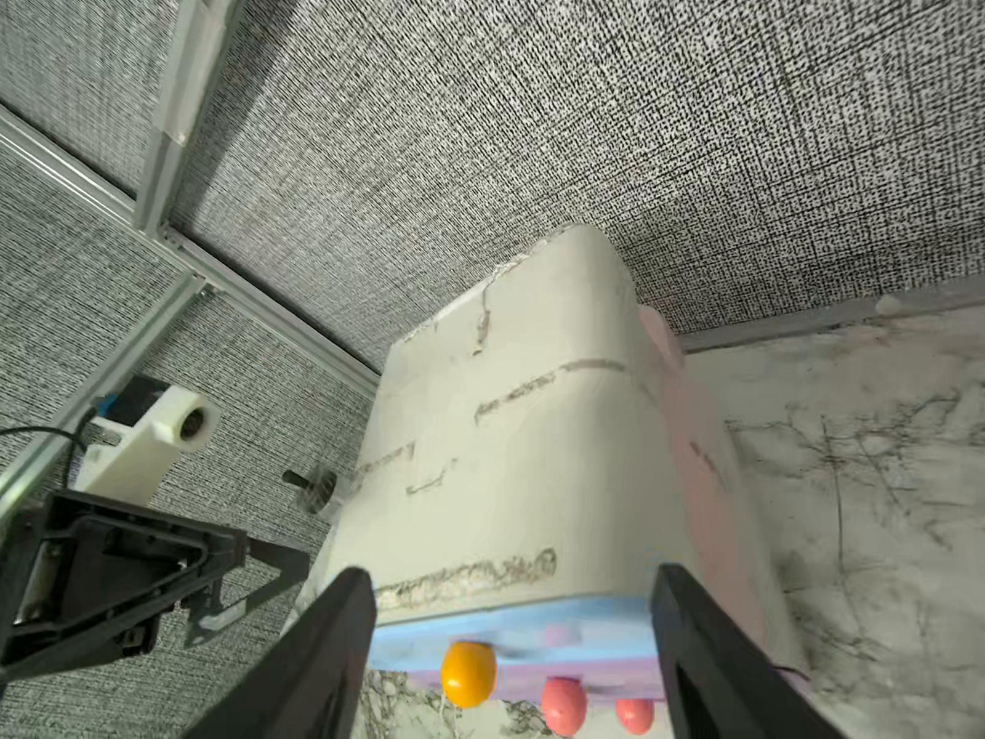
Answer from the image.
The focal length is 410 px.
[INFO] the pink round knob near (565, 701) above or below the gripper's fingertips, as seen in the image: below
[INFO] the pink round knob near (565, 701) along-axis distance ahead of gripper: 50mm
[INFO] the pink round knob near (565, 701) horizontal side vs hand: right
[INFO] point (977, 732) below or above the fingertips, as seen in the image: below
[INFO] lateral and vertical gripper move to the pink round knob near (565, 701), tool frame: 26mm right, 145mm down
